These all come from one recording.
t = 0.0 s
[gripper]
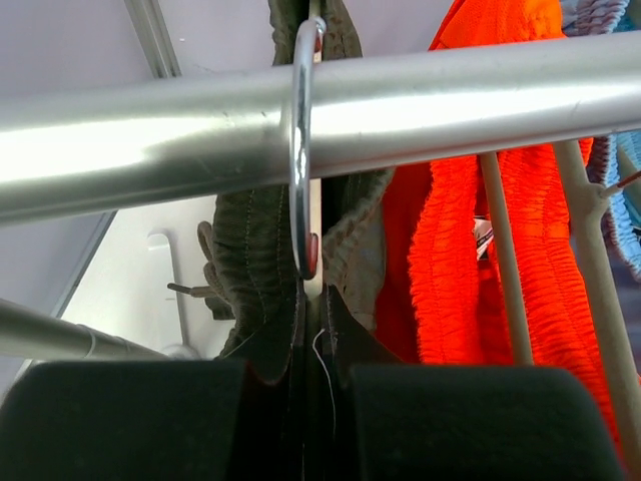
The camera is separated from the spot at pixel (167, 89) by 0.063 meters.
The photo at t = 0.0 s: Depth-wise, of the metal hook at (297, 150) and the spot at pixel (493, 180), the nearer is the metal hook at (297, 150).
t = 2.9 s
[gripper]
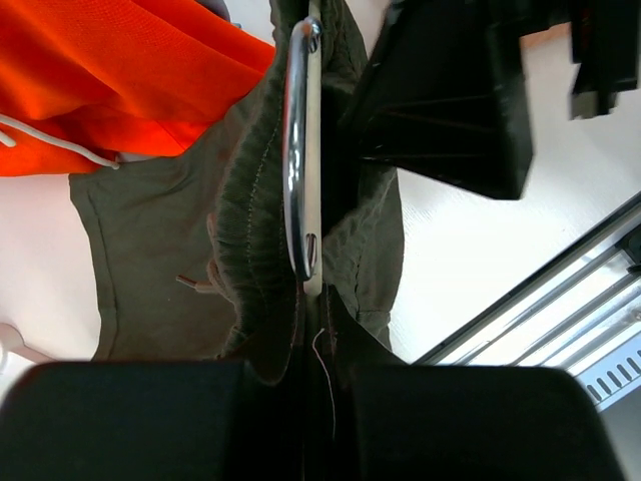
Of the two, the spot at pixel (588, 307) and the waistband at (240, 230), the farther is the spot at pixel (588, 307).
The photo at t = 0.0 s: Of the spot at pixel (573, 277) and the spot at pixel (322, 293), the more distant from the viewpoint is the spot at pixel (573, 277).
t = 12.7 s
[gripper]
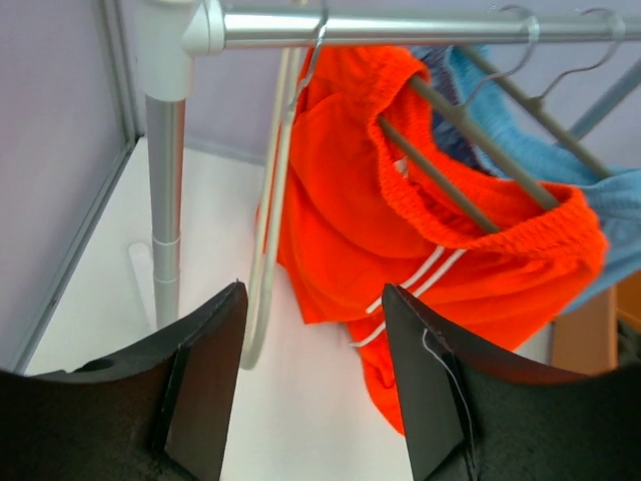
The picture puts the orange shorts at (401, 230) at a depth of 0.419 meters.
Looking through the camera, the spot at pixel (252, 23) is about 0.181 meters away.
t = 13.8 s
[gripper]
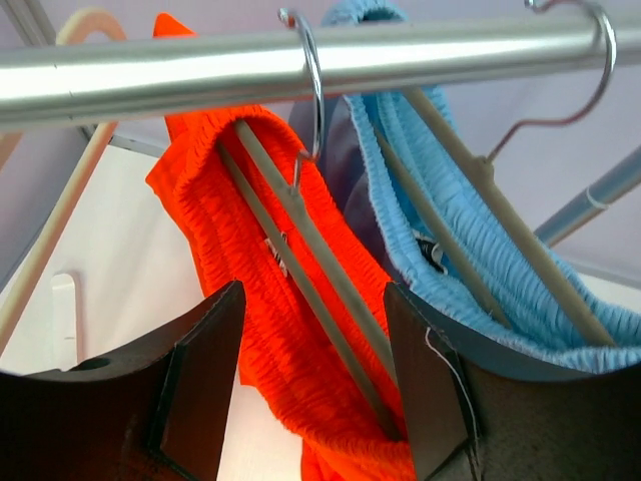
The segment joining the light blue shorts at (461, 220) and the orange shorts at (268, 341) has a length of 0.146 meters.
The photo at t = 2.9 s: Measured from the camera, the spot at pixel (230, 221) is 0.163 meters away.
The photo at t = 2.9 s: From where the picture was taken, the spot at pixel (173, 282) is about 0.431 meters away.
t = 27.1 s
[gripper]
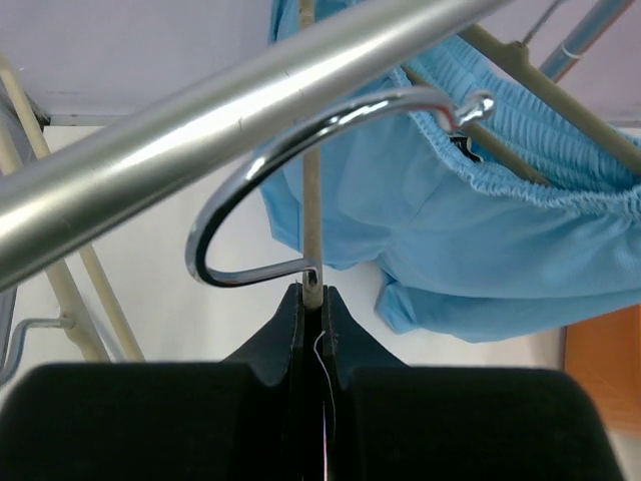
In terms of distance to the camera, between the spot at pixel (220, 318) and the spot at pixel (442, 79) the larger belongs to the spot at pixel (220, 318).
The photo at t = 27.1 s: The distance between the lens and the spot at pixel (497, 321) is 0.405 meters.
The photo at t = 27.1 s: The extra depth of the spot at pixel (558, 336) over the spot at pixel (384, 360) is 0.530 meters.
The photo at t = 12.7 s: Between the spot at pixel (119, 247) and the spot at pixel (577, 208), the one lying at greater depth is the spot at pixel (119, 247).
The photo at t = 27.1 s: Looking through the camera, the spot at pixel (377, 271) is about 0.605 meters away.
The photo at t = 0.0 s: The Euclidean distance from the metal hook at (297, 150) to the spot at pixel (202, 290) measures 0.502 meters.
